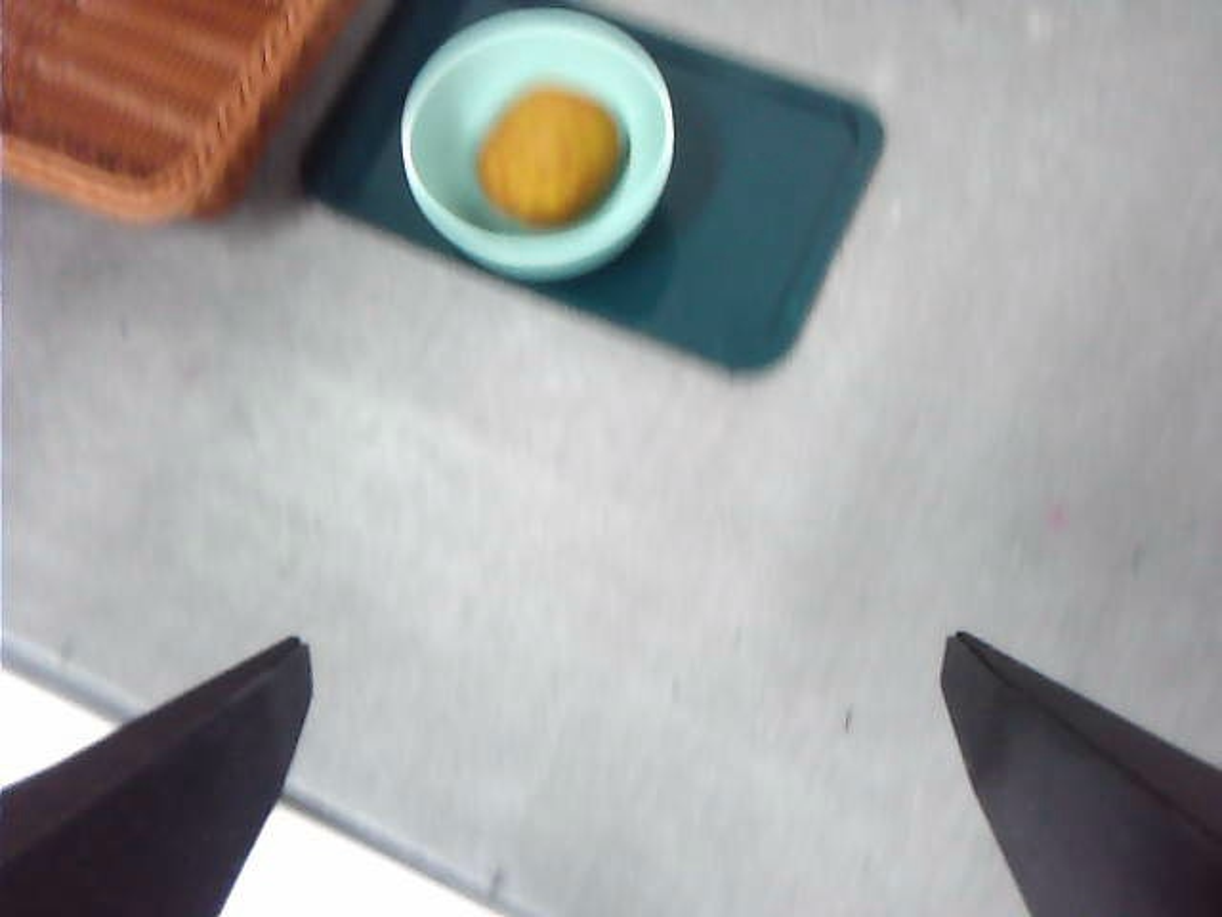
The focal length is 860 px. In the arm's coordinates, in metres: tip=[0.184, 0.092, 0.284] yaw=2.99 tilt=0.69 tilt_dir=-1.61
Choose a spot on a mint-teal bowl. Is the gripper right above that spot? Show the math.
Mint-teal bowl: pixel (443, 115)
Spot straight below the gripper: (679, 711)
Offset right in the image ≈ -0.104 m
Offset up in the image ≈ 0.260 m
Image right, in the arm's axes = (cos(yaw), sin(yaw)) = (cos(2.99), sin(2.99)) = (-0.989, 0.151)
Image up, in the arm's axes = (-sin(yaw), cos(yaw)) = (-0.151, -0.989)
Move = offset right × image right + offset up × image up = -0.104 × (-0.989, 0.151) + 0.260 × (-0.151, -0.989) = (0.064, -0.273) m
Goal = tip + move = (0.184, 0.092) + (0.064, -0.273) = (0.248, -0.181) m
Distance to move = √(0.064² + (-0.273)²) = 0.280 m
Lined up (within 0.02 m)? 0.280 ≥ 0.02, so no
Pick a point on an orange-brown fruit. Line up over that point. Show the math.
Orange-brown fruit: pixel (550, 157)
Spot straight below the gripper: (679, 711)
Offset right in the image ≈ -0.054 m
Offset up in the image ≈ 0.237 m
Image right, in the arm's axes = (cos(yaw), sin(yaw)) = (cos(2.99), sin(2.99)) = (-0.989, 0.151)
Image up, in the arm's axes = (-sin(yaw), cos(yaw)) = (-0.151, -0.989)
Move = offset right × image right + offset up × image up = -0.054 × (-0.989, 0.151) + 0.237 × (-0.151, -0.989) = (0.018, -0.243) m
Goal = tip + move = (0.184, 0.092) + (0.018, -0.243) = (0.202, -0.151) m
Distance to move = √(0.018² + (-0.243)²) = 0.244 m
Lined up already (within 0.02 m)? 0.244 ≥ 0.02, so no
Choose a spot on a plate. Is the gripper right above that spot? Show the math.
Plate: pixel (764, 213)
Spot straight below the gripper: (679, 711)
Offset right in the image ≈ 0.045 m
Offset up in the image ≈ 0.238 m
Image right, in the arm's axes = (cos(yaw), sin(yaw)) = (cos(2.99), sin(2.99)) = (-0.989, 0.151)
Image up, in the arm's axes = (-sin(yaw), cos(yaw)) = (-0.151, -0.989)
Move = offset right × image right + offset up × image up = 0.045 × (-0.989, 0.151) + 0.238 × (-0.151, -0.989) = (-0.080, -0.229) m
Goal = tip + move = (0.184, 0.092) + (-0.080, -0.229) = (0.104, -0.137) m
Distance to move = √((-0.080)² + (-0.229)²) = 0.243 m
Lined up (within 0.02 m)? 0.243 ≥ 0.02, so no
